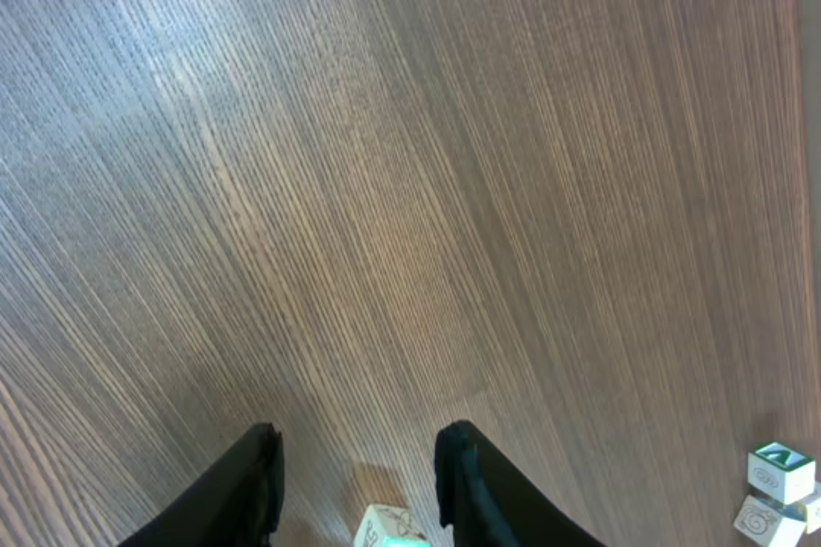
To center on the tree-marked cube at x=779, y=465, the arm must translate right.
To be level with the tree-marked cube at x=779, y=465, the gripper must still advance 20.5 cm.
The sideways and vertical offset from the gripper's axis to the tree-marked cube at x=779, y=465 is 32.1 cm right and 22.8 cm down.
